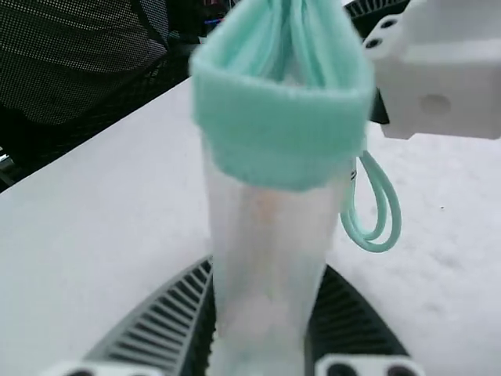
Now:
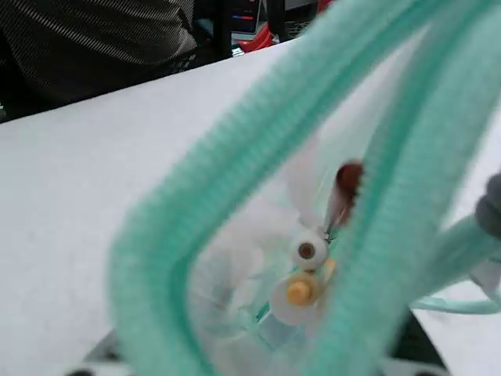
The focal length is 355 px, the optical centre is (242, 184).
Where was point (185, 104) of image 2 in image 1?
[170, 117]
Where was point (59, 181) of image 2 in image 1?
[73, 219]
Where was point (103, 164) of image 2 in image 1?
[108, 193]
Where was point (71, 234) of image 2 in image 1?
[93, 264]
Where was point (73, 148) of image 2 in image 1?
[78, 185]
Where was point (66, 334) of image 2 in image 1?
hidden
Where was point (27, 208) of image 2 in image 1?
[49, 251]
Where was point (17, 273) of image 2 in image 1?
[54, 311]
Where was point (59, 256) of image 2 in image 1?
[87, 287]
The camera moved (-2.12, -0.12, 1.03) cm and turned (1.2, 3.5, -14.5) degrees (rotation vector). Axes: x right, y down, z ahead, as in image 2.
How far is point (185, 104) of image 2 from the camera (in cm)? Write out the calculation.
Same point in image 1: (170, 117)
Lens distortion: small
Without the rotation = (170, 117) rotated by (-1.2, -3.5, 14.5) degrees = (166, 105)
Disparity in x = 166 - 185 = -19 px
Pixels from centre = 166 - 242 = -76 px
Depth = (focal length × move right - pixels from centre × move ahead) / disparity = (355 × (-2.12) - (-76) × 1.03) / (-19) = (-752.6 - (-78.28)) / (-19) = -674.32 / (-19) = 35.5 cm
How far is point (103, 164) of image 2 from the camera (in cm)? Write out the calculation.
Same point in image 1: (108, 193)
Lens distortion: small
Without the rotation = (108, 193) rotated by (-1.2, -3.5, 14.5) degrees = (84, 163)
Disparity in x = 84 - 103 = -19 px
Pixels from centre = 84 - 242 = -158 px
Depth = (focal length × move right - pixels from centre × move ahead) / disparity = (355 × (-2.12) - (-158) × 1.03) / (-19) = (-752.6 - (-162.74)) / (-19) = -589.86 / (-19) = 31.0 cm
